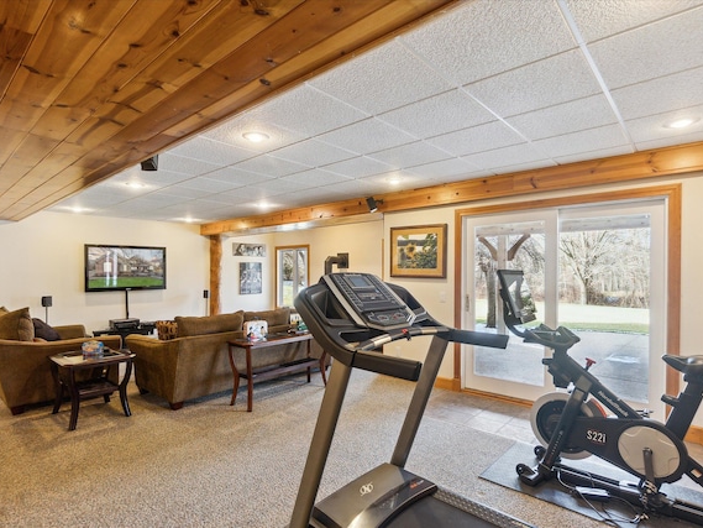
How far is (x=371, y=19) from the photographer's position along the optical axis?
122 cm

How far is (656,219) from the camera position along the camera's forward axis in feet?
11.1

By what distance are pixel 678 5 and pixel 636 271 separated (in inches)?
112

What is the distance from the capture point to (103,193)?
499 centimetres

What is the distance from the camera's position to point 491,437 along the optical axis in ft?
10.7

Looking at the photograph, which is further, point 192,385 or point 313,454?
point 192,385

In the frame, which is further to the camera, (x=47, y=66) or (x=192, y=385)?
(x=192, y=385)

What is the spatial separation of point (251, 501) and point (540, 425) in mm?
2087

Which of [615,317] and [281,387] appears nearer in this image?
[615,317]

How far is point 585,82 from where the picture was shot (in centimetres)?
207

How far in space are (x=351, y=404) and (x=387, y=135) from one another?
9.02 feet

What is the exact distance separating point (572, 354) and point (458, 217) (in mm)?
1930

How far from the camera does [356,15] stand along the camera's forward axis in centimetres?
120

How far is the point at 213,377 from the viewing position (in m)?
4.11

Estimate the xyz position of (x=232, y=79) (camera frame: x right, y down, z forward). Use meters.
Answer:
(-0.50, -0.78, 1.61)

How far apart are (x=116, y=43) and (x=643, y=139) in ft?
11.6

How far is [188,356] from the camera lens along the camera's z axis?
3.85m

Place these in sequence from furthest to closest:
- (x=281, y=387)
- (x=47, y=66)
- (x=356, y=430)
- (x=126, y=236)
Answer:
(x=126, y=236) → (x=281, y=387) → (x=356, y=430) → (x=47, y=66)

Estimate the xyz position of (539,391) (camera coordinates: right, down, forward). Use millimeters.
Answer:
(1971, 1335, 3961)

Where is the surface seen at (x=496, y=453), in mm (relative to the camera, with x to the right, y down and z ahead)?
(1142, 1493, 2985)

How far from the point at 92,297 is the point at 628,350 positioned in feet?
26.2

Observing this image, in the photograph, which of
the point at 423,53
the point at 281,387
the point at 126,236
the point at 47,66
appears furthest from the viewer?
the point at 126,236

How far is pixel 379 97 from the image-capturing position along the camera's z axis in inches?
89.0
